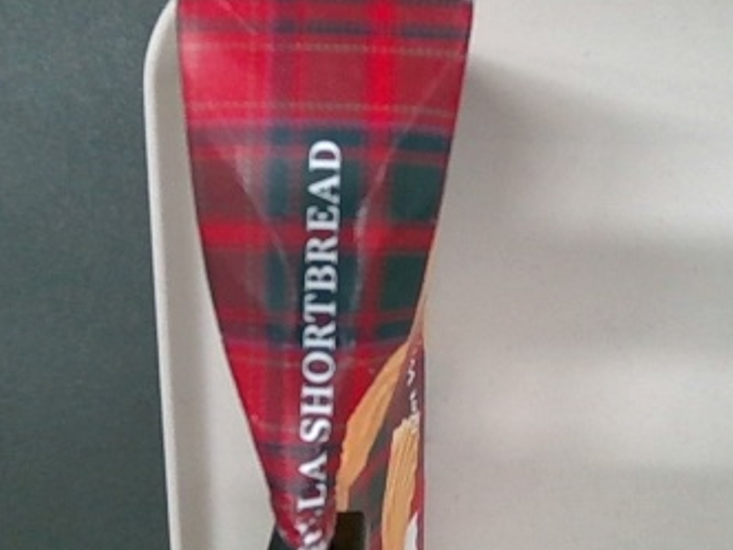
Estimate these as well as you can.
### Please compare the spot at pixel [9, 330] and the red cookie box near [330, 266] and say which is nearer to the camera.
red cookie box near [330, 266]

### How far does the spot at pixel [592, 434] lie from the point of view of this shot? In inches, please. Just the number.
9.1

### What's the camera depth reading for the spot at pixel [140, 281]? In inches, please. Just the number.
9.2

